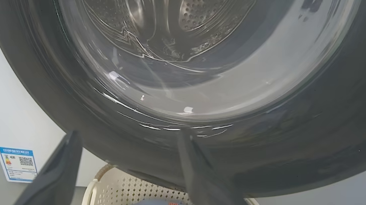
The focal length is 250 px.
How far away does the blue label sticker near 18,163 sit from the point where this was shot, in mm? 453
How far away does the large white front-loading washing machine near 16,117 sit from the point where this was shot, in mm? 379
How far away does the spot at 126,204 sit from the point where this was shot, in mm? 508
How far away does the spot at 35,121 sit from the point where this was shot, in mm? 388
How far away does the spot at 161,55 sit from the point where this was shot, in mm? 390
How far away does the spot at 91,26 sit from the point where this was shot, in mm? 325
